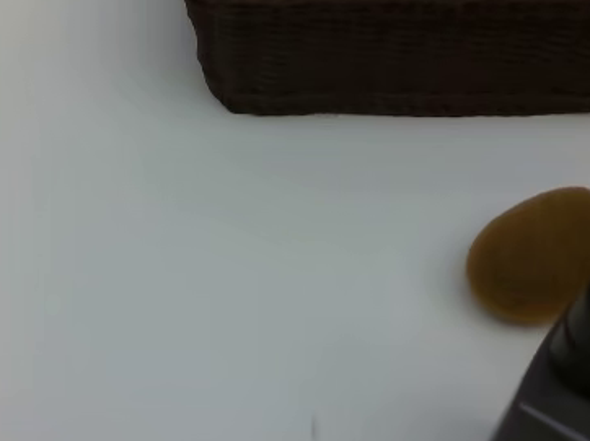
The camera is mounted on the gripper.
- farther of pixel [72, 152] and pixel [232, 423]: Pixel [72, 152]
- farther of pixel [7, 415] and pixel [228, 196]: Pixel [228, 196]
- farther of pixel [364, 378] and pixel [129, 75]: Pixel [129, 75]
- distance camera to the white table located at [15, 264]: 51 cm
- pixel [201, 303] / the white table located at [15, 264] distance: 10 cm
